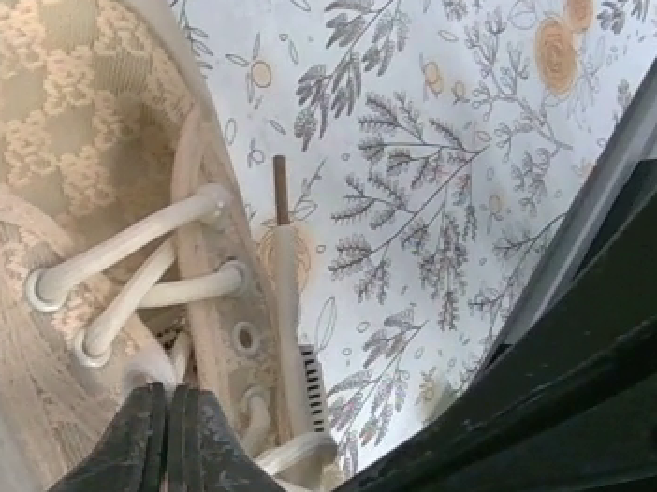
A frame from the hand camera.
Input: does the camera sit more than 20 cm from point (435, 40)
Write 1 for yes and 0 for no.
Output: 1
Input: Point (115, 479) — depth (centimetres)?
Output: Approximately 9.2 cm.
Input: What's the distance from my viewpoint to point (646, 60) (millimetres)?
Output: Around 517 mm.
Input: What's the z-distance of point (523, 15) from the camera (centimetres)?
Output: The depth is 41.4 cm.
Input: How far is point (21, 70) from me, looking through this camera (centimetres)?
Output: Its depth is about 16.5 cm.
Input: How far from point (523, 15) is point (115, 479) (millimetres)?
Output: It comes to 368 mm.
